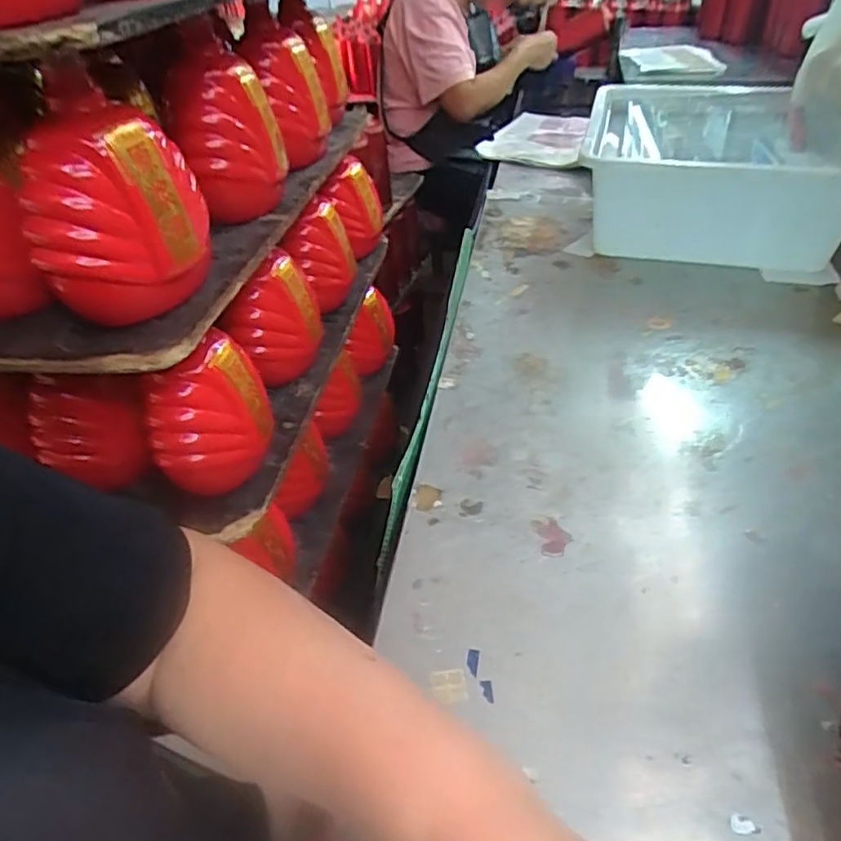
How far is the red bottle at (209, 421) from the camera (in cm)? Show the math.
Edges: (211, 327), (211, 496)
Actual span ~ 14.2 cm
Apparent span = 496 - 327 = 169 px
Focal length ~ 630 px
Distance from the camera = focal length * actual span / apparent span = 630 * 14.2 / 169 = 52.9 cm
